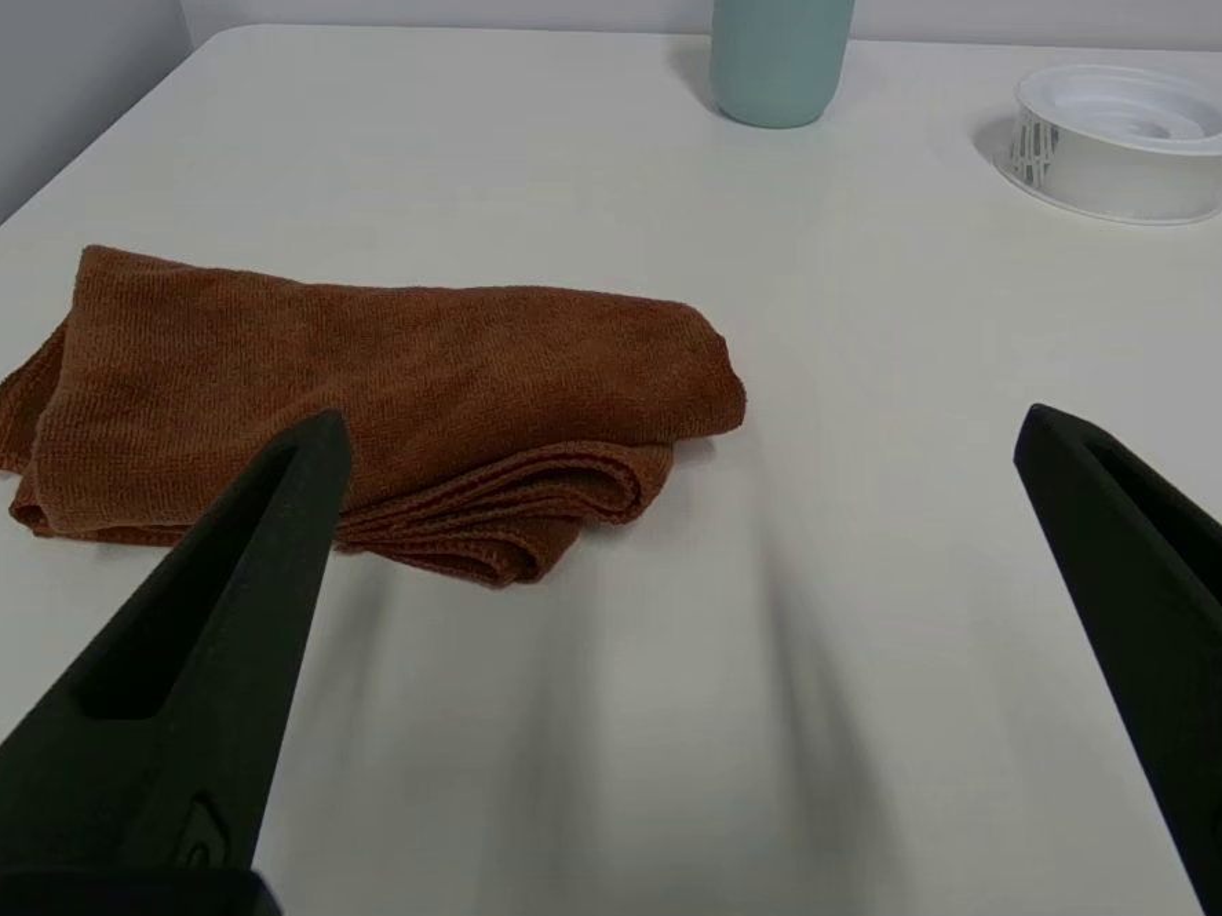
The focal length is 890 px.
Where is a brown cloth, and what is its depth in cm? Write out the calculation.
Location: (520, 396)
Edge pixels: (5, 379), (671, 452)
Span in pixels = √((671 - 5)² + (452 - 379)²) = 670 px
Real span ≈ 18.5 cm
Distance from the camera = focal length × real span / span in pixels = 890 × 18.5 / 670 = 24.6 cm
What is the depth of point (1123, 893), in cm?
17.2
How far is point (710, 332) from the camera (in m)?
0.251
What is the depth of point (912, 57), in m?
0.550
